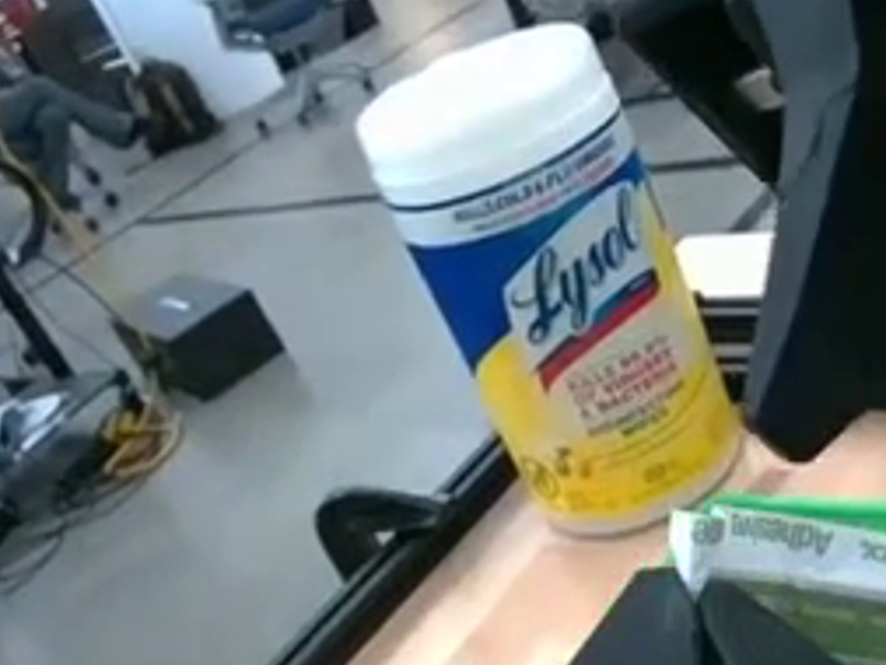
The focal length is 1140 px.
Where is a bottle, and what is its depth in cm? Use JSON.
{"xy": [495, 138], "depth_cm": 43.4}
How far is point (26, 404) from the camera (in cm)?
321.9
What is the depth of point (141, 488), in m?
2.872
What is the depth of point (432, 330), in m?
3.007
